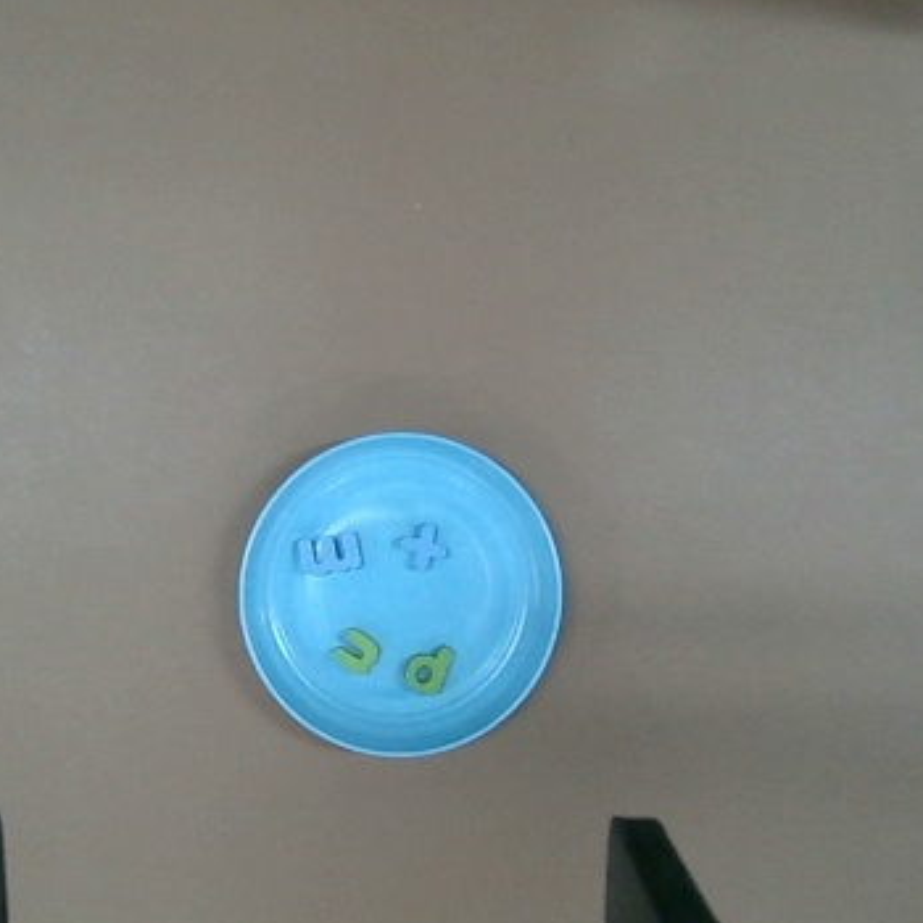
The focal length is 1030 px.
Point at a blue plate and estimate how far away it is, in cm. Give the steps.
Pixel: (399, 581)
Edges: (400, 433), (400, 755)
Apparent size = 755 - 433 = 322 px
Physical size ≈ 19.9 cm
Depth = focal length × physical size / apparent size = 1030 × 19.9 / 322 = 63.7 cm
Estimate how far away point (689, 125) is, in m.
0.67
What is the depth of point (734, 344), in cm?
67.4
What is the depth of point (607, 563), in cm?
66.6
